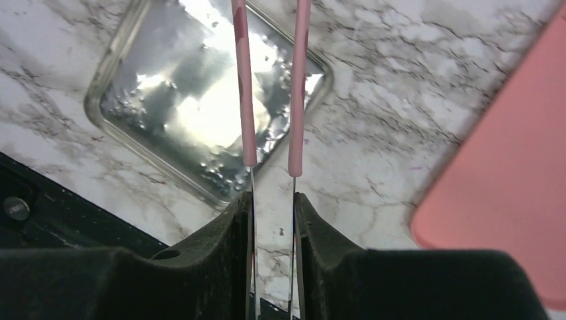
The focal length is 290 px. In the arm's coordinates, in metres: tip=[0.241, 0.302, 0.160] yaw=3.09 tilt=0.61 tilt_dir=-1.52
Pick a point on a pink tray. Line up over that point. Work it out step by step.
Pink tray: at (492, 207)
Spot straight below the gripper: (290, 142)
Offset right in the picture ~ 0.206 m
Offset up in the picture ~ -0.066 m
Picture right, in the arm's axes = (cos(yaw), sin(yaw)) = (cos(3.09), sin(3.09)) = (-0.999, 0.052)
Picture up, in the arm's axes = (-sin(yaw), cos(yaw)) = (-0.052, -0.999)
Move = offset right * picture right + offset up * picture up = 0.206 * (-0.999, 0.052) + (-0.066) * (-0.052, -0.999) = (-0.202, 0.077) m
New position = tip + move = (0.241, 0.302) + (-0.202, 0.077) = (0.039, 0.379) m
Distance to move = sqrt((-0.202)**2 + 0.077**2) = 0.216 m
Lined up before the move (within 0.02 m)? 0.216 >= 0.02, so no
